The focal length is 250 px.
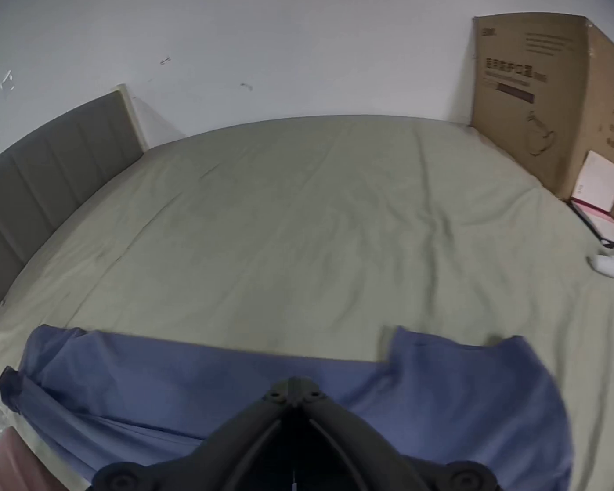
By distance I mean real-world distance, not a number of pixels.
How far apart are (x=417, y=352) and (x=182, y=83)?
122.4 centimetres

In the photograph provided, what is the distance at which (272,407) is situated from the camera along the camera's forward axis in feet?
0.235

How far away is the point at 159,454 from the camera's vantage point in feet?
0.407

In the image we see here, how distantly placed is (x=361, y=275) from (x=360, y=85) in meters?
0.895

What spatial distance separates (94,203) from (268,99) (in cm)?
75.9

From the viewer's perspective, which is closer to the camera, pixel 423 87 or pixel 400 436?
pixel 400 436

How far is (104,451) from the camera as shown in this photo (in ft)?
0.383

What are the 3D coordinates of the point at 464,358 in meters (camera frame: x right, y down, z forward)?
(0.141, 0.094, 0.177)

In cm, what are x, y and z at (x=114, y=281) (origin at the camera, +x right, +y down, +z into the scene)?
(-29.7, 4.7, 30.6)

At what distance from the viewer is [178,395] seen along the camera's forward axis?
0.170 m

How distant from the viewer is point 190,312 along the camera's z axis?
0.253m

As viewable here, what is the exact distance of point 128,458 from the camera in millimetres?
117

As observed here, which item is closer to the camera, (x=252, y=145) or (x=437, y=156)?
(x=437, y=156)

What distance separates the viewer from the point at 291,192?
1.418ft

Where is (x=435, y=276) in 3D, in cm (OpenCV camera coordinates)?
(14.7, 3.1, 26.2)

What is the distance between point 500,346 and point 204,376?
0.280 metres

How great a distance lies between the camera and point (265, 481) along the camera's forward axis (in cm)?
5.2

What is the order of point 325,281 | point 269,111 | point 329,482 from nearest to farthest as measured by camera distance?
point 329,482 < point 325,281 < point 269,111

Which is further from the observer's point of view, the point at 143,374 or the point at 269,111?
the point at 269,111

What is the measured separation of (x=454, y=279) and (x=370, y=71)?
2.968ft

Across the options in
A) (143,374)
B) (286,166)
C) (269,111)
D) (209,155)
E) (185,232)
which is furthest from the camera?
(269,111)

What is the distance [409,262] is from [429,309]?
0.219 ft

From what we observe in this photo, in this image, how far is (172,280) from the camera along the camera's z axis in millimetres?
296
